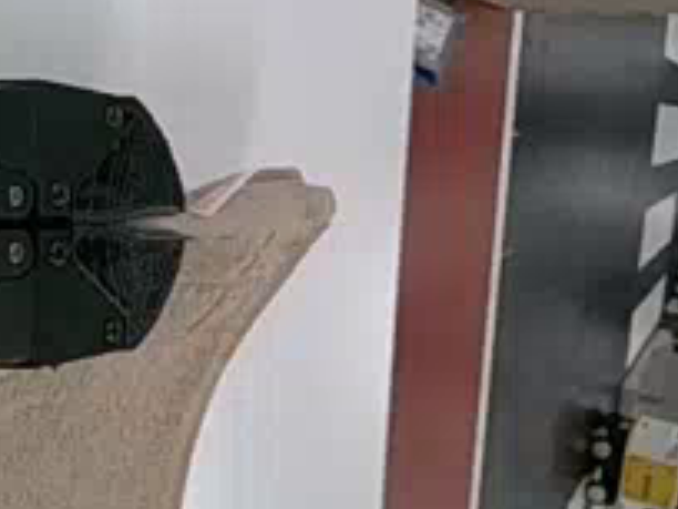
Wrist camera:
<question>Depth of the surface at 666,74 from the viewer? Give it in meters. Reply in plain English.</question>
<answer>It's roughly 6.08 meters from the lens.</answer>
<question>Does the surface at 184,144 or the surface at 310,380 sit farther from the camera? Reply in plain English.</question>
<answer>Looks like the surface at 310,380.</answer>
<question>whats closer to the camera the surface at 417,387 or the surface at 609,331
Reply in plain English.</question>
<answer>The surface at 417,387 is nearer.</answer>
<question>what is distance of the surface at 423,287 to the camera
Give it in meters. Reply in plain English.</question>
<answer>The depth is 2.55 meters.</answer>
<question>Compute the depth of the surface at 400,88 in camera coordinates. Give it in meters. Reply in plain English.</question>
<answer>It's about 0.43 meters away.</answer>
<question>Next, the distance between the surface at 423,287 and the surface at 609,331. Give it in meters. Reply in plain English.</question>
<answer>It comes to 3.44 meters.</answer>
